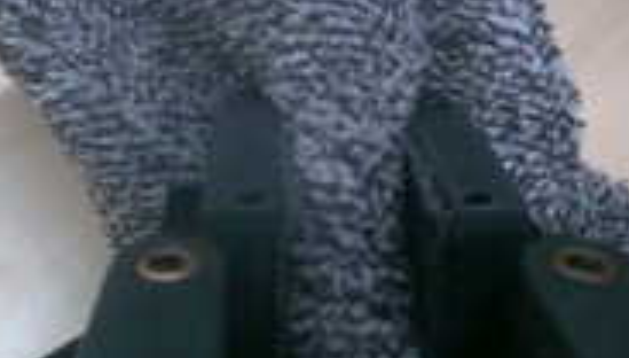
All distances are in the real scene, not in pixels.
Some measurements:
> Please determine how far apart point (x=49, y=239) and point (x=128, y=91) are. Roughly is fine.
7 centimeters
> What depth does the camera see point (x=283, y=108) at? Roughly is fine.
9 centimeters
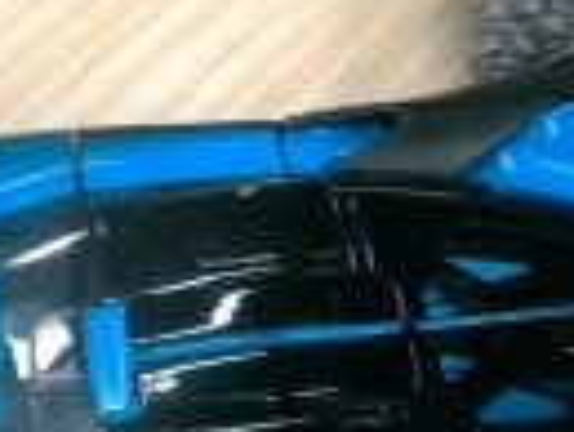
> Please determine how far apart point (x=229, y=425) and point (x=464, y=309) are. Roughly is fine.
3 centimeters
> What depth does the camera see point (x=464, y=309) at? Roughly is fine.
10 centimeters
